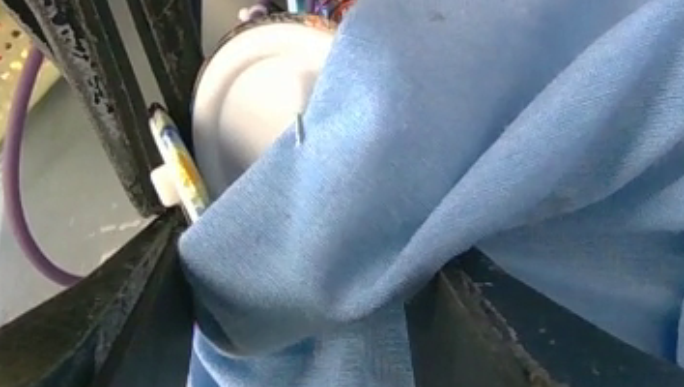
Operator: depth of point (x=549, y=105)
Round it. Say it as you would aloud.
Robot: Four inches.
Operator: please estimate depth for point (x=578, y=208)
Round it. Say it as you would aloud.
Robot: Five inches.
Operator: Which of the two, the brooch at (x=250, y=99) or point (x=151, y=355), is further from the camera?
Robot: The brooch at (x=250, y=99).
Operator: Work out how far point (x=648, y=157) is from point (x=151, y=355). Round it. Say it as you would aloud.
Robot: Three inches.
